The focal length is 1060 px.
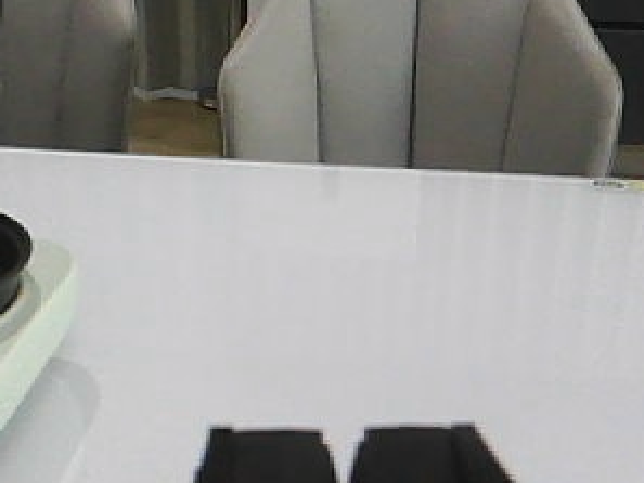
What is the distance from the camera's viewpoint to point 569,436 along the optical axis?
52.5 centimetres

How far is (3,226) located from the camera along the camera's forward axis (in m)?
0.547

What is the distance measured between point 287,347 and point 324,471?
499mm

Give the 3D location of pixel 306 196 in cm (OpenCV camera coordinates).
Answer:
(-1.2, -3.6, 84.8)

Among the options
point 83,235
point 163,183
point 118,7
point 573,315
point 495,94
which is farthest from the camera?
point 118,7

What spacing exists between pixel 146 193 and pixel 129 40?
0.715m

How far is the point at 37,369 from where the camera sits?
497mm

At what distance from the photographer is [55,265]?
1.789ft

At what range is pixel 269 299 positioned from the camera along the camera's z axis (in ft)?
2.176

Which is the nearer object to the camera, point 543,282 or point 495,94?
point 543,282

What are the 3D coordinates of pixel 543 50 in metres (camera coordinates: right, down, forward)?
(0.265, -0.229, 1.276)

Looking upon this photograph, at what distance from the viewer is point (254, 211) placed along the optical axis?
81.3 centimetres

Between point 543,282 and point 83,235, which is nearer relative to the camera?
point 543,282

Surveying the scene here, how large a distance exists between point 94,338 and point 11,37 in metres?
1.133

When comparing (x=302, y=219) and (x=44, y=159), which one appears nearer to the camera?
(x=302, y=219)

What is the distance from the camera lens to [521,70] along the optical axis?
130.1 cm

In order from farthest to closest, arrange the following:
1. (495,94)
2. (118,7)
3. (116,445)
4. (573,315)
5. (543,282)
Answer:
(118,7) → (495,94) → (543,282) → (573,315) → (116,445)

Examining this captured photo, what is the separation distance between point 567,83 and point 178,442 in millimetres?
871

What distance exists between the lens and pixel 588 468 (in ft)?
1.635

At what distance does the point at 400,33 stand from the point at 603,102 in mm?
278

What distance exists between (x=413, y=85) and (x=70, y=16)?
54.2cm

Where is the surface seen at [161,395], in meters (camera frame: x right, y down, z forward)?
(-0.082, 0.078, 0.547)

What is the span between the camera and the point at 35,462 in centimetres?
48.7
